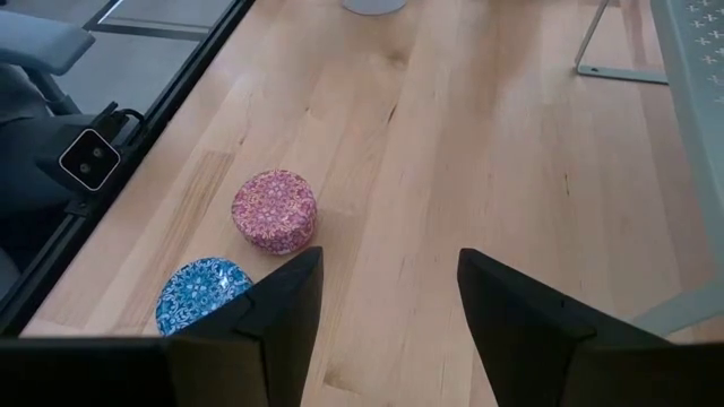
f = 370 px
Input: How far does point (x=494, y=365) sit from point (x=373, y=128)?
[A] 19.0 centimetres [B] 29.8 centimetres
Output: B
Input: closest to cam between point (x=152, y=60) and point (x=578, y=277)?
[A] point (x=152, y=60) [B] point (x=578, y=277)
Output: B
Input: Point (x=156, y=147) to point (x=390, y=263), how far?
[A] 68.3 centimetres [B] 42.5 centimetres [C] 16.5 centimetres [D] 26.5 centimetres
Output: D
Input: Point (x=138, y=189) and point (x=578, y=277): distance?
[A] 38.0 centimetres [B] 20.8 centimetres [C] 11.4 centimetres [D] 6.3 centimetres
Output: A
Input: Which of these is closer to the viewer: point (x=494, y=365) or point (x=373, y=128)?
[A] point (x=494, y=365) [B] point (x=373, y=128)
Output: A
